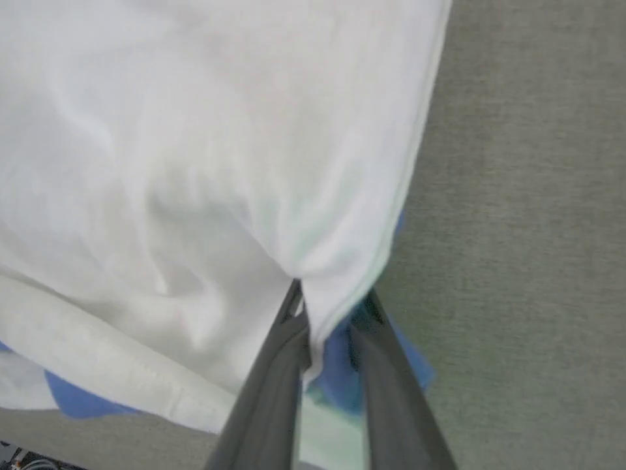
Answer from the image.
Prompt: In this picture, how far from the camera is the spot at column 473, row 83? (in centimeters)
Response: The camera is 13.0 cm from the spot at column 473, row 83.

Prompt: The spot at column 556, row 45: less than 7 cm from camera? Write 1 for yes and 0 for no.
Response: 0

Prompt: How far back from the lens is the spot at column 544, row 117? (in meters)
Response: It's roughly 0.116 m from the lens.

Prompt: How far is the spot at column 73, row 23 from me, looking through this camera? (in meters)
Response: 0.167 m, roughly.

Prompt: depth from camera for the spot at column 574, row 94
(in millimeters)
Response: Maybe 117 mm.

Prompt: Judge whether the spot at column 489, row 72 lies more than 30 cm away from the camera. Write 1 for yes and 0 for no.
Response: 0

